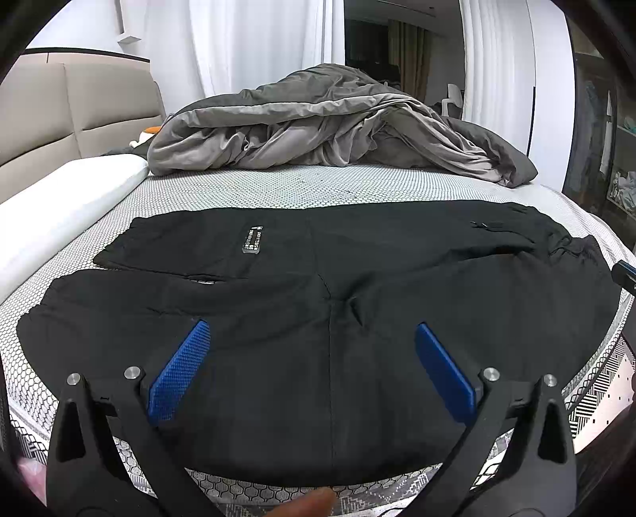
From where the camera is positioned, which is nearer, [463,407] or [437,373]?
[463,407]

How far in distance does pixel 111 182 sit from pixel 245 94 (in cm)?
46.6

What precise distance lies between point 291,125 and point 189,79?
174.8cm

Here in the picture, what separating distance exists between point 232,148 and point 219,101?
0.153m

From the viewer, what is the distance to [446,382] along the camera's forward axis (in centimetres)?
7.9

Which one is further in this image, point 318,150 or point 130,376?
point 318,150

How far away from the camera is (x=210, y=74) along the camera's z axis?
151.1 cm

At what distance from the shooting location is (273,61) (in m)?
1.569

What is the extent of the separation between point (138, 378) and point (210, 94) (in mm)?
2224

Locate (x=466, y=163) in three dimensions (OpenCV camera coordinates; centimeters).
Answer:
(56.4, -33.8, 71.4)

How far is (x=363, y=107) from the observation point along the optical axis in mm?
606

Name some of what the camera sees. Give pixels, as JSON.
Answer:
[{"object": "bed", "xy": [278, 191]}]

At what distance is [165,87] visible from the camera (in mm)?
1463

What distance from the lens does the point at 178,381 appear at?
77 mm

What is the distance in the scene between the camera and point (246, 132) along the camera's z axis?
64.3 cm

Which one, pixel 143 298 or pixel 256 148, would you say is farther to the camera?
pixel 256 148

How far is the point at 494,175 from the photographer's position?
72.1cm

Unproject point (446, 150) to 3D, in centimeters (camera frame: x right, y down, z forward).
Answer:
(45.5, -35.7, 68.1)
